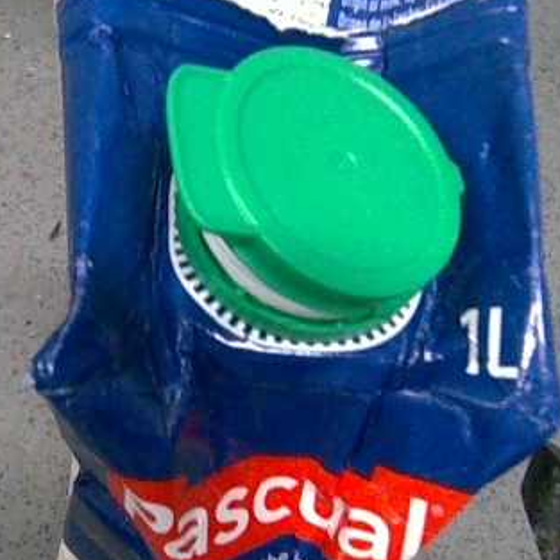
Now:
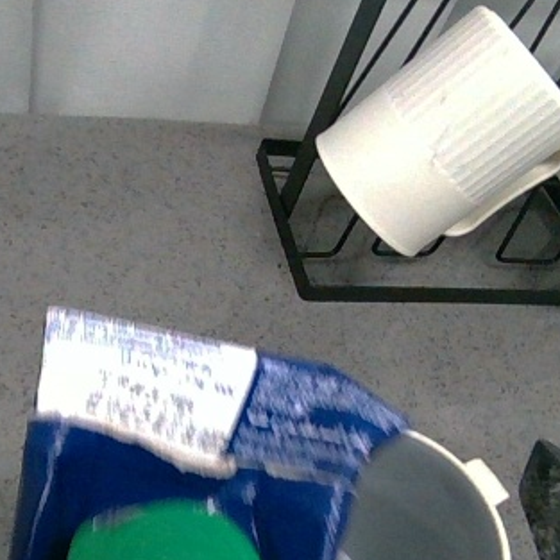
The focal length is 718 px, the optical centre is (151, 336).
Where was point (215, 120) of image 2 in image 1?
out of view
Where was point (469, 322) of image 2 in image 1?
out of view
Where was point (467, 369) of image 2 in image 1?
out of view
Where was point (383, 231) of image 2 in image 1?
out of view
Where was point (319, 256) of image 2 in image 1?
out of view
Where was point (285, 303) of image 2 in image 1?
out of view
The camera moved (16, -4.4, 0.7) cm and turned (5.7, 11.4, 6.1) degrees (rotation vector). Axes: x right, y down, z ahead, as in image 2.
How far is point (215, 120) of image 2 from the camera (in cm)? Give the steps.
Same point in image 1: out of view, so can't triangulate
Estimated depth: about 51.0 cm
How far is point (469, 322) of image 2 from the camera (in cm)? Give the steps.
Same point in image 1: out of view, so can't triangulate
Estimated depth: about 43.2 cm
